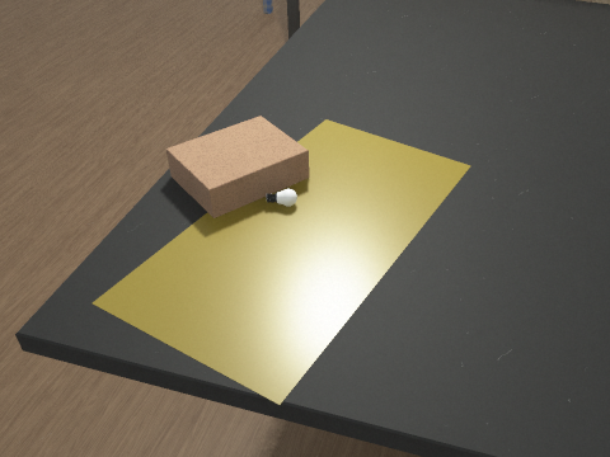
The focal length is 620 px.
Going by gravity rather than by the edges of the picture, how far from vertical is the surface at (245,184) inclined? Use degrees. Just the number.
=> 0
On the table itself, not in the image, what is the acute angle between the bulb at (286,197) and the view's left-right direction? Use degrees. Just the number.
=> 1
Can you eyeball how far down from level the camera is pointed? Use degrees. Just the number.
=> 39
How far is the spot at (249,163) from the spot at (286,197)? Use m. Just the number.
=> 0.07
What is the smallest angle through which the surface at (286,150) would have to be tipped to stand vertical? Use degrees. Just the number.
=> 89
